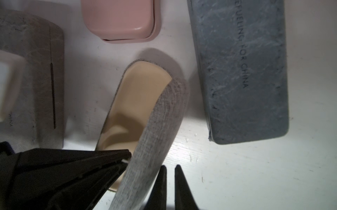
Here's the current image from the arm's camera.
You're looking through the wrist camera. How would you move to aim straight at the blue-grey case at (240,72)?
6.0 cm to the right / 6.6 cm up

How far ahead, along the approach direction, is the blue-grey case at (240,72) from the gripper fingers?
3.8 cm

